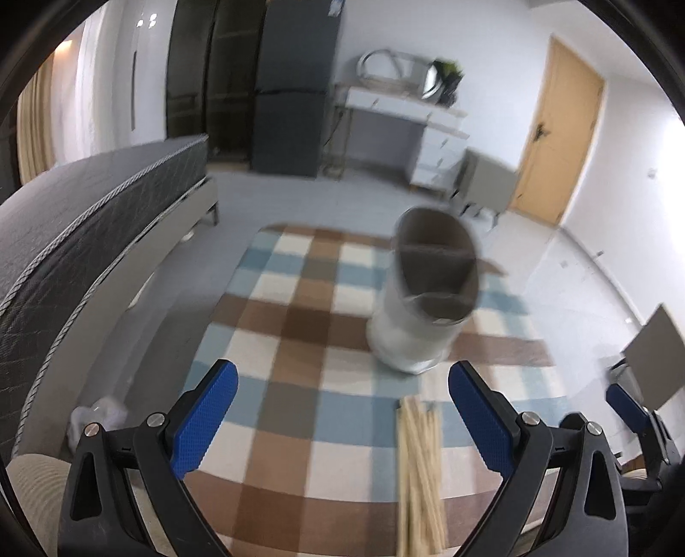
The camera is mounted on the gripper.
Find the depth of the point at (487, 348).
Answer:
roughly 37.2 cm
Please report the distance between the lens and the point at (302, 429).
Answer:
roughly 25.1 cm
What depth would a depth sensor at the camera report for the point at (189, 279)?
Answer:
roughly 86.1 cm
